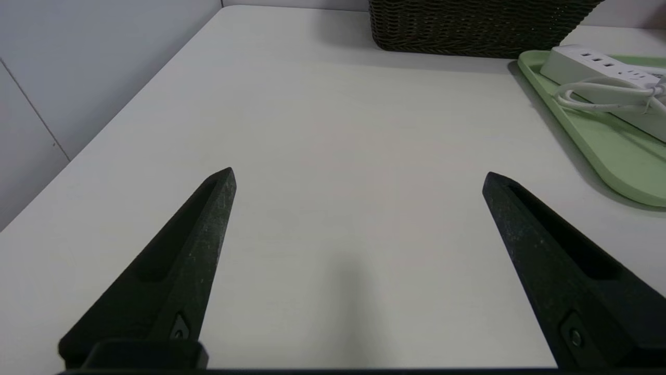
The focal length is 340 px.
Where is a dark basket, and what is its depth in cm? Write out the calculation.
Location: (470, 27)
Endpoints: (372, 29), (572, 29)
Span in pixels = 572 - 372 = 200 px
Real span ≈ 23.6 cm
Distance = focal length × real span / span in pixels = 340 × 23.6 / 200 = 40.1 cm
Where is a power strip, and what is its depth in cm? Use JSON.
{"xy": [576, 64], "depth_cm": 35.6}
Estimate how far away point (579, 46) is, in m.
0.383
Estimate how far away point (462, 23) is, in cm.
39.4
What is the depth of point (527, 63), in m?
0.410
